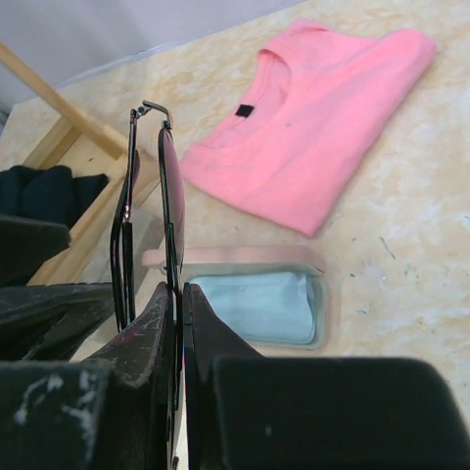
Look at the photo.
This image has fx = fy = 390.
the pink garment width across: 23.4 centimeters
